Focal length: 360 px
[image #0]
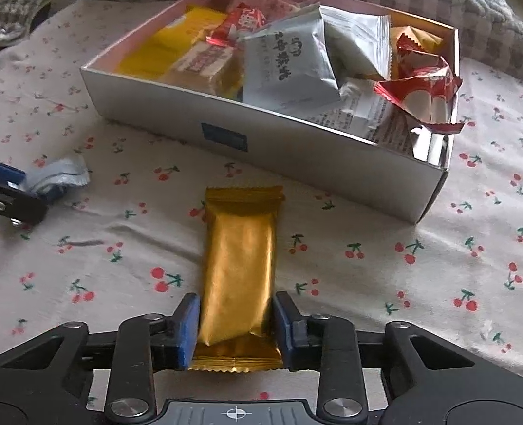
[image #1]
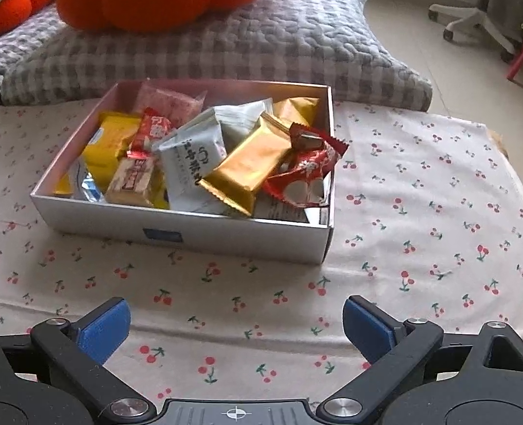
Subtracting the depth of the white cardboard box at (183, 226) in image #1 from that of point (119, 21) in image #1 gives 5.4 inches.
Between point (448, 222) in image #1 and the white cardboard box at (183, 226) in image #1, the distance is 9.4 inches.
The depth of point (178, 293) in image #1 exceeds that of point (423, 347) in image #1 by 7.4 inches.
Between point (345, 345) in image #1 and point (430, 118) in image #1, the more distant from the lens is point (430, 118) in image #1.
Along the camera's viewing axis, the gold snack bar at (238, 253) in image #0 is 6.2 inches out.
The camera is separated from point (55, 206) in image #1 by 10.8 inches.
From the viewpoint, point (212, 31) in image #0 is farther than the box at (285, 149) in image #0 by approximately 1.6 inches.
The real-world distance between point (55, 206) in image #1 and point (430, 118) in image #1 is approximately 17.0 inches.
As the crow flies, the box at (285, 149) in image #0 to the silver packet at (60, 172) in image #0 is 5.8 inches.
